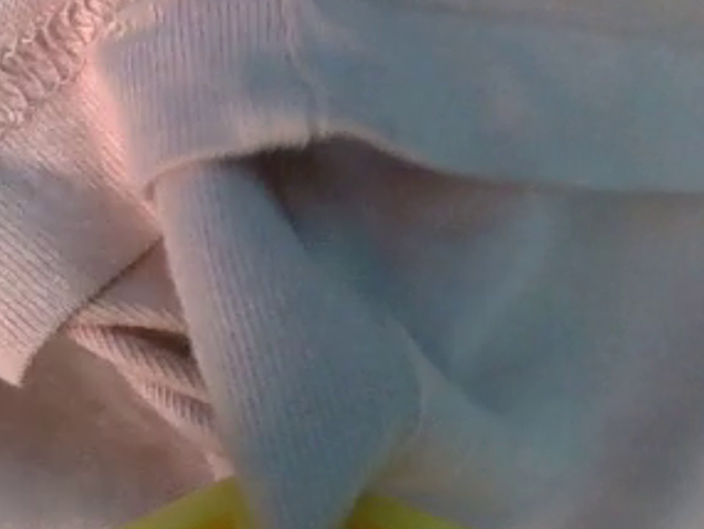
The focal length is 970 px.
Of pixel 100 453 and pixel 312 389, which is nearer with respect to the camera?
pixel 312 389

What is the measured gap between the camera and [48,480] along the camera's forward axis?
4.56 inches

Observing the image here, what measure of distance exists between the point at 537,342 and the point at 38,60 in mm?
75

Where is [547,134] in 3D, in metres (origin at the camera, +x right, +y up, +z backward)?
(0.026, 0.017, -0.130)

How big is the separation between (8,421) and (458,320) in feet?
0.191

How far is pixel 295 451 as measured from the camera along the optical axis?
7.9 centimetres

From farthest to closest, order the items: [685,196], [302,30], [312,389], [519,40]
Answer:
[685,196], [519,40], [302,30], [312,389]

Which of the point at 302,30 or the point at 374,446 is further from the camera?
the point at 302,30

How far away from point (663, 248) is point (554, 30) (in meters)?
0.039

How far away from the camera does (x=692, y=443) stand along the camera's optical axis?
0.496 feet

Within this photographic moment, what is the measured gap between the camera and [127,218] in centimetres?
10.7

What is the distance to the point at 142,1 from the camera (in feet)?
0.336

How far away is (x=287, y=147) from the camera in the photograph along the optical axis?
0.111 m

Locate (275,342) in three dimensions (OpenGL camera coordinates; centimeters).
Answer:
(-0.7, -0.7, -8.4)

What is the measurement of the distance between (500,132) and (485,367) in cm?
3.1

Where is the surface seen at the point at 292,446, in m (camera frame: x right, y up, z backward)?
(-0.005, -0.014, -0.079)

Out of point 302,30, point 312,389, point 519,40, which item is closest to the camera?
point 312,389

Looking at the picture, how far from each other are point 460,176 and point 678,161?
36mm

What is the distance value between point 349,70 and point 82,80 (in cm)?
3.0

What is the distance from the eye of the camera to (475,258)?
13.0 cm

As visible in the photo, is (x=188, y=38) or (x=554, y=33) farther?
(x=554, y=33)

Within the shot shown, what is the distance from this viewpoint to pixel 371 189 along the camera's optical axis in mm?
121

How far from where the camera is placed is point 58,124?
0.340ft
